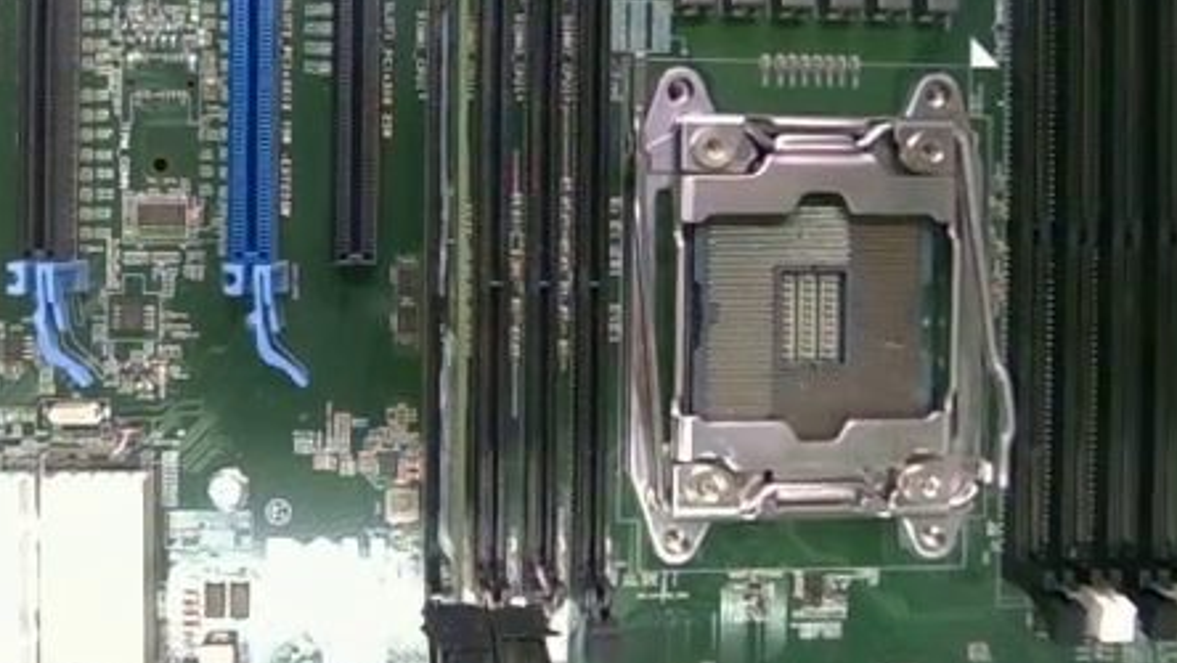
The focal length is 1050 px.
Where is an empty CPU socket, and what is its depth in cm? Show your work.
Pixel: (809, 298)
Opposite edges: (819, 118), (819, 515)
Size in the image = 515 - 118 = 397 px
True size: about 8.3 cm
Distance from the camera = focal length * true size / size in the image = 1050 * 8.3 / 397 = 22.0 cm
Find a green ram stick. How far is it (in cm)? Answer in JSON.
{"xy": [444, 213], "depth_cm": 21.7}
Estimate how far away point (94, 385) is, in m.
0.214
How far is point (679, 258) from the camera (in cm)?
21.7
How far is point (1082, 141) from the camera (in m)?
0.224
